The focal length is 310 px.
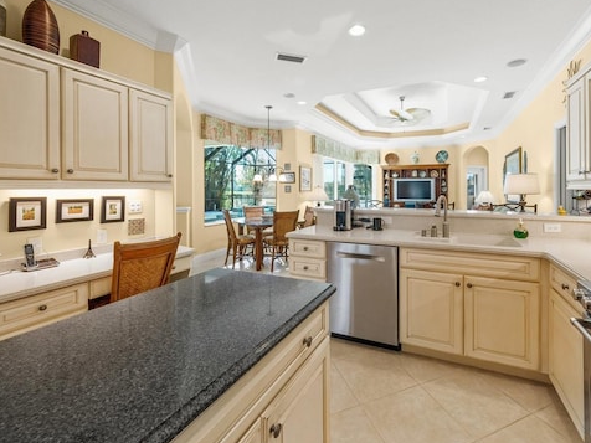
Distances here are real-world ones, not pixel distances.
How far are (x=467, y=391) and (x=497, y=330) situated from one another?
1.51ft

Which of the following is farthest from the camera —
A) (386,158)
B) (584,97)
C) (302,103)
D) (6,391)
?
(386,158)

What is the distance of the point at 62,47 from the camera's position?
245cm

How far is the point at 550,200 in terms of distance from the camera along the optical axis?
10.9 ft

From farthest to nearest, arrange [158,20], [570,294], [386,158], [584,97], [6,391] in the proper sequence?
[386,158] → [158,20] → [584,97] → [570,294] → [6,391]

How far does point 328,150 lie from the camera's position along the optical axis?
7.53m

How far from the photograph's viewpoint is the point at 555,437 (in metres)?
1.57

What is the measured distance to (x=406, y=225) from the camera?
2.95m

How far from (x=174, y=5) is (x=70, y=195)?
66.1 inches

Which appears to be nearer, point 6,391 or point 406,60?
point 6,391

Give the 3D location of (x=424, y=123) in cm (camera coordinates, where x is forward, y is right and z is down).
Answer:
(696, 316, -239)

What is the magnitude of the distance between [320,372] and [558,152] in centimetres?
374

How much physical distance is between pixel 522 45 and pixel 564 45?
0.40m

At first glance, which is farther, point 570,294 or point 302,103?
point 302,103

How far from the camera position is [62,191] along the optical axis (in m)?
2.55

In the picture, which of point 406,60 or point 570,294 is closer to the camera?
point 570,294

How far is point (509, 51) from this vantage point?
2.82m

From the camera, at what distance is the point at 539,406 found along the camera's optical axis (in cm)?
179

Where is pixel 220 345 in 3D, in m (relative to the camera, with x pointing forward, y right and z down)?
(0.84, -0.18, 0.32)

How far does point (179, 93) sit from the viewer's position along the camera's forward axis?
11.6 feet

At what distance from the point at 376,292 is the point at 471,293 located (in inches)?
28.3

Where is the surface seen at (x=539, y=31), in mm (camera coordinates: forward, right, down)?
(2418, 2219, -1725)

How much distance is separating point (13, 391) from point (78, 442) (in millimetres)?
273
